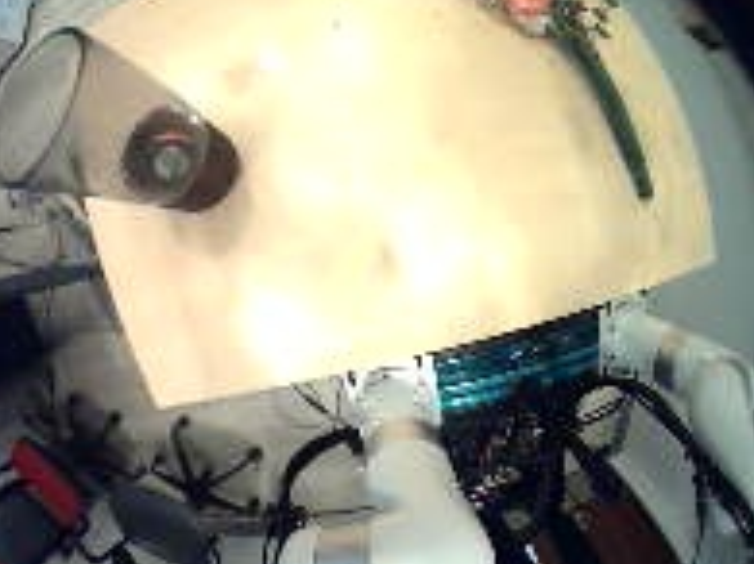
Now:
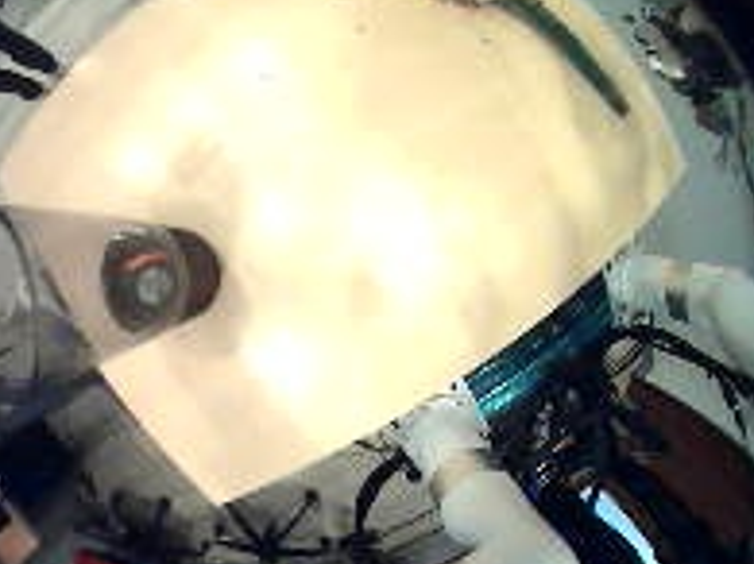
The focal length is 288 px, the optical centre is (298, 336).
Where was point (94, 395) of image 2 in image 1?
[82, 289]
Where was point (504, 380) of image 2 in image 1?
[471, 379]
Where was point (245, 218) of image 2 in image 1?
[277, 138]
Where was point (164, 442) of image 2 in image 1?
[131, 327]
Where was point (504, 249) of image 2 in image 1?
[507, 246]
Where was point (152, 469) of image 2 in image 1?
[114, 378]
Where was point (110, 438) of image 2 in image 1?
[84, 338]
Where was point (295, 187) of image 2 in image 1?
[332, 125]
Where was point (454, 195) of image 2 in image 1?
[475, 180]
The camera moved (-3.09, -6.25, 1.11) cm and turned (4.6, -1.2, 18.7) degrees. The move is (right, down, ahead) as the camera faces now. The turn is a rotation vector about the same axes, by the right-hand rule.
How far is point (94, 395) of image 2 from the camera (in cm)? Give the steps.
Match in image 1: (82, 289)
Lens distortion: too large to triangulate
Depth ≈ 130.3 cm
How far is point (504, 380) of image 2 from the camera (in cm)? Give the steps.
Match in image 1: (471, 379)
Lens distortion: too large to triangulate
Depth ≈ 41.2 cm
